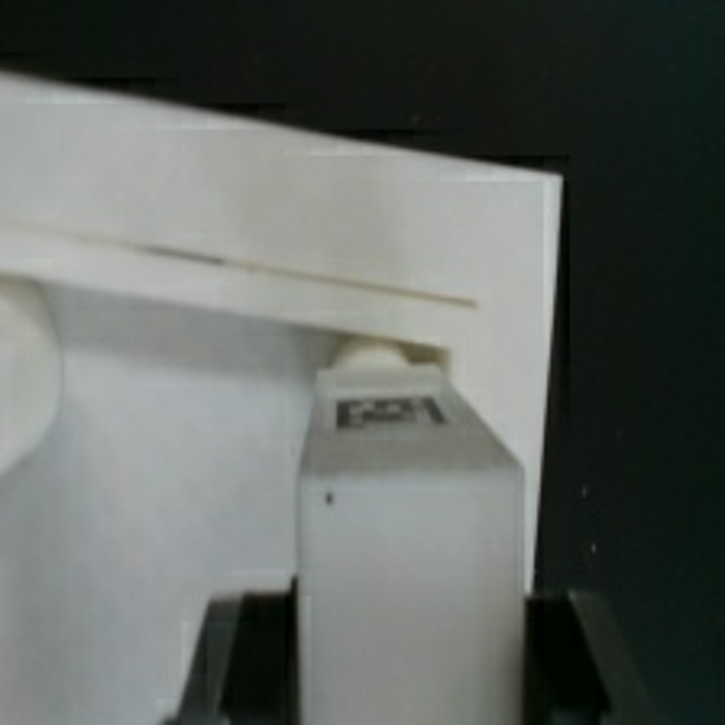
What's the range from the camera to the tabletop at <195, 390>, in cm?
Around 16.7 centimetres.
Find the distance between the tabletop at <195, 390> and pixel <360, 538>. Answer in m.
Close to 0.111 metres.
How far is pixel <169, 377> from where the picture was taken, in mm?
It's about 166 millimetres away.
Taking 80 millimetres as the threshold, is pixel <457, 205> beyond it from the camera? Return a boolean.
True
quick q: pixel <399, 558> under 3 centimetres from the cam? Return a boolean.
False
